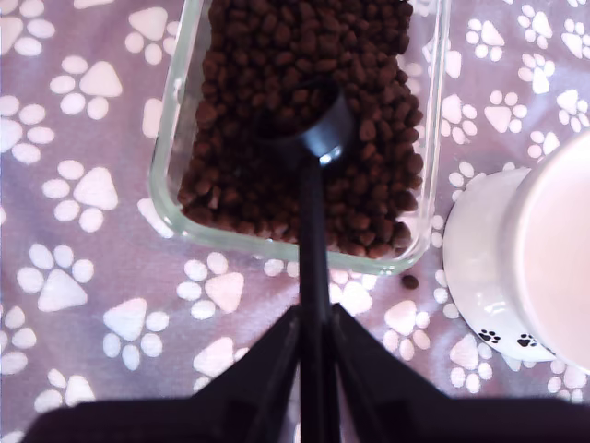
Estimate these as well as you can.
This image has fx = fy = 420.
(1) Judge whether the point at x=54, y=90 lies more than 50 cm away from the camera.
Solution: No
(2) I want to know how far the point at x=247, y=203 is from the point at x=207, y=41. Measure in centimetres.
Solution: About 7.7 cm
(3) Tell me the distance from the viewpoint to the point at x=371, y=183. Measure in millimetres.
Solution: About 189 mm
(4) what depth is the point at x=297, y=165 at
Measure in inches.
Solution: About 6.9 in
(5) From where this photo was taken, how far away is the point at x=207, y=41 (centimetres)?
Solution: About 19.3 cm
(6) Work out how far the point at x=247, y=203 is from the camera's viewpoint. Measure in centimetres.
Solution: About 19.0 cm
